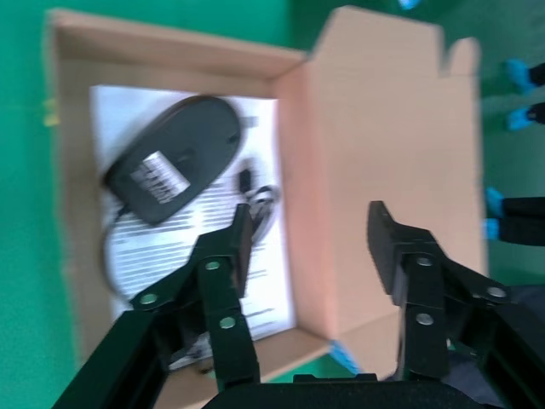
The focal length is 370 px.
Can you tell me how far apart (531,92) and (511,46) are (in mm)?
243

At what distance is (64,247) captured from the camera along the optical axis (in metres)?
0.25

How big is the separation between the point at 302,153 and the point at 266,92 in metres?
0.07

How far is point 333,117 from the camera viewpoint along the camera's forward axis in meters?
0.30

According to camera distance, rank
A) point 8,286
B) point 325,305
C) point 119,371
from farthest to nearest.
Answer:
point 325,305, point 8,286, point 119,371

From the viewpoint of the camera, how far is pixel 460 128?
36.3 centimetres

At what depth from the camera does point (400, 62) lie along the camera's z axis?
0.32 metres

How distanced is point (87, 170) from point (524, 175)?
199.1 cm

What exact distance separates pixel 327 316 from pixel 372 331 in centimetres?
4.8

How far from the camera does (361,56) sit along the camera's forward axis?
12.09 inches

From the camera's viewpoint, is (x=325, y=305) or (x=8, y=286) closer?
(x=8, y=286)

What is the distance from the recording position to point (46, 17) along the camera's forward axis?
0.25 m

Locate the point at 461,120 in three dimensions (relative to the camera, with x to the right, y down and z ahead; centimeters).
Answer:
(19.0, -8.4, 36.4)

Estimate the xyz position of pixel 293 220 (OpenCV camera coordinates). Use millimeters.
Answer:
(19, 14, 332)

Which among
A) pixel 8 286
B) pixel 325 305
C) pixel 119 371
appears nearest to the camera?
pixel 119 371

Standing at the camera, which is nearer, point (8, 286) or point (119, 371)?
point (119, 371)

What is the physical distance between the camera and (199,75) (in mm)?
307

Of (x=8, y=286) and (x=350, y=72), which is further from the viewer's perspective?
(x=350, y=72)

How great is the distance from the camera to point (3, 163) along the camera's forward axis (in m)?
0.24

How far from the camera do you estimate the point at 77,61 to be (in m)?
0.26

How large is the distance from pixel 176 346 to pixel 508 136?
1929mm

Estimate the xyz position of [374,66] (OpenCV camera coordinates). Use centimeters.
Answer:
(8.7, -11.7, 31.3)

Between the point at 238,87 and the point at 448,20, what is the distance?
144.2cm
